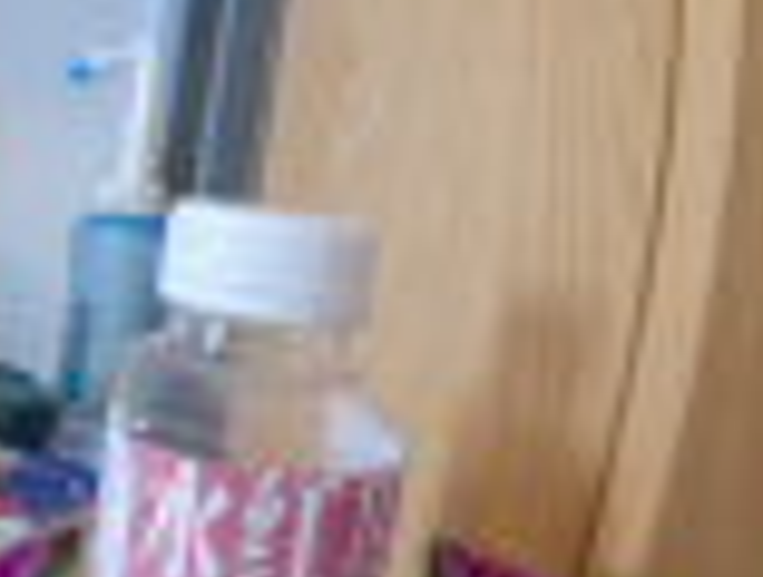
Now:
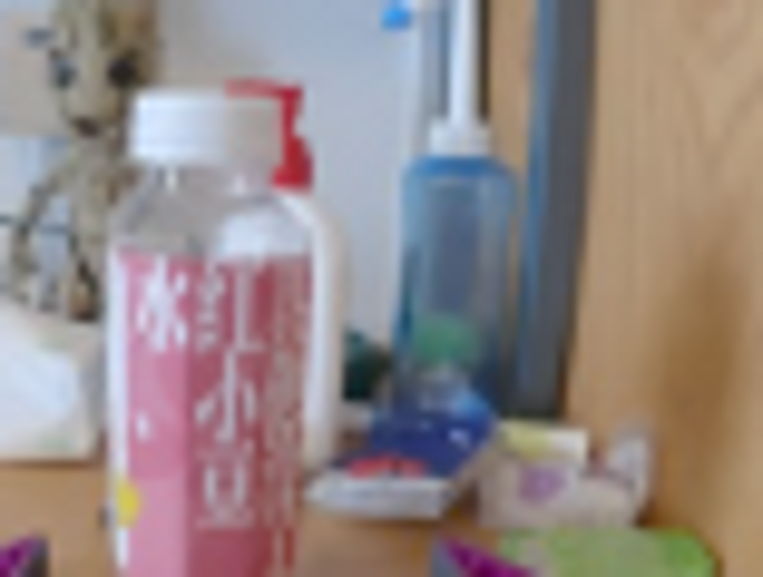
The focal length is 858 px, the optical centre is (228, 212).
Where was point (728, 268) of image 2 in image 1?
hidden
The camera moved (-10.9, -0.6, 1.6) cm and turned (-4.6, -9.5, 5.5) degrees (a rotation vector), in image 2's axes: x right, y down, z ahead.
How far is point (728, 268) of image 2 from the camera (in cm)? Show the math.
Same point in image 1: hidden, so can't triangulate
Depth by eye ≈ 31.4 cm
